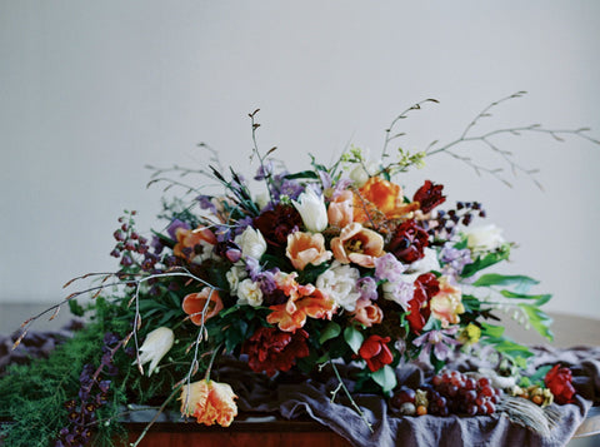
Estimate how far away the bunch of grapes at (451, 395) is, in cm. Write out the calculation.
Endpoints: (389, 399), (500, 398)
Actual size ~ 18.8 cm
Size in pixels = sqrt((500 - 389)**2 + (399 - 398)**2) = 111 px
Focal length ~ 650 px
Distance from the camera = focal length * actual size / size in pixels = 650 * 18.8 / 111 = 110.1 cm
